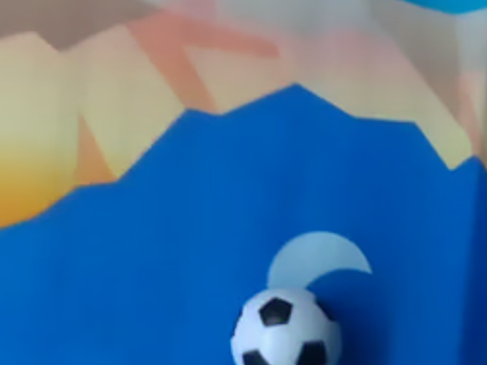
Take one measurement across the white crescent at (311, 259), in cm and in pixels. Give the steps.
Real span ≈ 3.1 cm
Endpoints: (270, 269), (357, 248)
Span in the image = √((357 - 270)² + (269 - 248)²) = 89 px
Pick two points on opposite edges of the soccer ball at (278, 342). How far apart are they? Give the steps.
Real span ≈ 3.5 cm
Endpoints: (231, 342), (340, 342)
Span in the image = 340 - 231 = 109 px
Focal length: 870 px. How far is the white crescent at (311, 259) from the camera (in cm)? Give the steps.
Distance = focal length · real span / span in the image = 870 · 3.1 / 89 = 30.3 cm
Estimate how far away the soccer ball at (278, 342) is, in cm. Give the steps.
Distance = focal length · real span / span in the image = 870 · 3.5 / 109 = 27.9 cm
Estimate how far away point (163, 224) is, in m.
0.302
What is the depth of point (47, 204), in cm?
30.2
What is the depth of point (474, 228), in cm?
30.1
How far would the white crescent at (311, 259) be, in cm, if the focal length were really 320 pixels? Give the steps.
Distance = focal length · real span / span in the image = 320 · 3.1 / 89 = 11.1 cm
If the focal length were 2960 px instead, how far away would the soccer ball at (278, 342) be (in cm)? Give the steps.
Distance = focal length · real span / span in the image = 2960 · 3.5 / 109 = 95.0 cm
